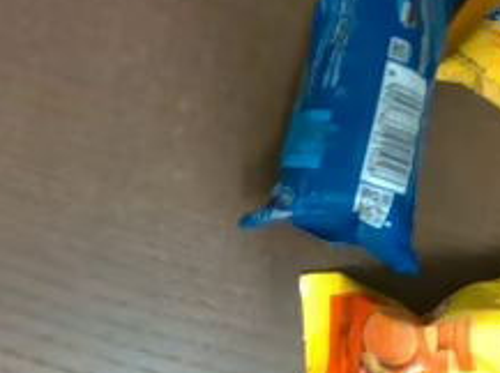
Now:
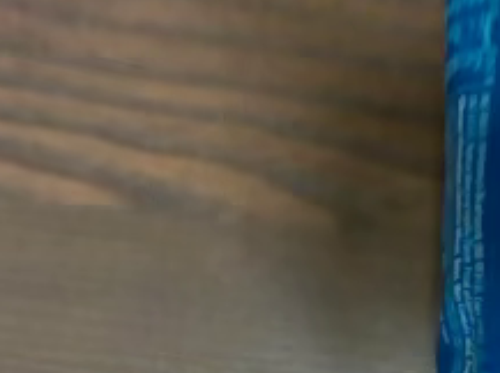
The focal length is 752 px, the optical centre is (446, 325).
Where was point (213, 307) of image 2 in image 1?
out of view
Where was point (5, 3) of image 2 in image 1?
out of view
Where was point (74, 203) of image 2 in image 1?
out of view
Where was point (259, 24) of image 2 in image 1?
out of view
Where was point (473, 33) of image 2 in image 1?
out of view
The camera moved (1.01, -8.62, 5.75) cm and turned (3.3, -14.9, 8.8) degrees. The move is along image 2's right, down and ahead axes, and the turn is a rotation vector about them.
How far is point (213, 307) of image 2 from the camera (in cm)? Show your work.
Match in image 1: out of view, so can't triangulate
Depth by eye ≈ 21.1 cm
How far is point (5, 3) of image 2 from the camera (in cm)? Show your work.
Match in image 1: out of view, so can't triangulate
Depth by eye ≈ 21.2 cm
